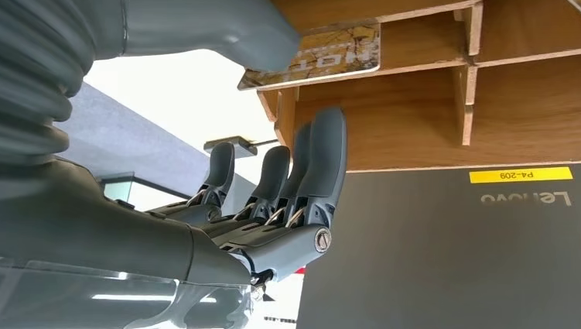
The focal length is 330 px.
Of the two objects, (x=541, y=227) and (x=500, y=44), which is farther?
(x=541, y=227)

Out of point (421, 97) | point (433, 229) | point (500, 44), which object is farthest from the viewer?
point (433, 229)

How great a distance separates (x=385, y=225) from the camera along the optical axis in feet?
0.990

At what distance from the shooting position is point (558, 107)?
0.173m

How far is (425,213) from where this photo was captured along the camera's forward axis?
294 millimetres

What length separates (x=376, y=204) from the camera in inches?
12.48

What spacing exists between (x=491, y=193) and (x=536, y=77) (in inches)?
5.03

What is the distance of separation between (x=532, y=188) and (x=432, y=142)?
5.93 inches

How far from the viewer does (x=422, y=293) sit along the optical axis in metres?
0.257

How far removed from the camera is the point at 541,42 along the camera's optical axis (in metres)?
0.135

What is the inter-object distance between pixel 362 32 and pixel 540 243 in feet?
0.738

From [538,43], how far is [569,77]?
66mm

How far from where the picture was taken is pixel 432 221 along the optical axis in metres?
0.288

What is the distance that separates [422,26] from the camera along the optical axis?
156mm

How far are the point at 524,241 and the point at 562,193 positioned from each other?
2.08 inches

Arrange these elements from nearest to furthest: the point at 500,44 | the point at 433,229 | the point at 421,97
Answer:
the point at 500,44, the point at 421,97, the point at 433,229

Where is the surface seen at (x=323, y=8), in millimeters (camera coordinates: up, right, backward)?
(70, 15, -148)

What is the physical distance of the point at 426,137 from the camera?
0.623 ft

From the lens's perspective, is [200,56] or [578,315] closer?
[578,315]

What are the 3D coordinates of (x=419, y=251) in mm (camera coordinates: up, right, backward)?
(-73, 109, -277)

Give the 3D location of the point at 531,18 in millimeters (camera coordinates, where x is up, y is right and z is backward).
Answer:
(64, 106, -142)

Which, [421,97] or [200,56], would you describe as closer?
[421,97]

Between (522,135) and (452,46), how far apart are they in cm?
6.8
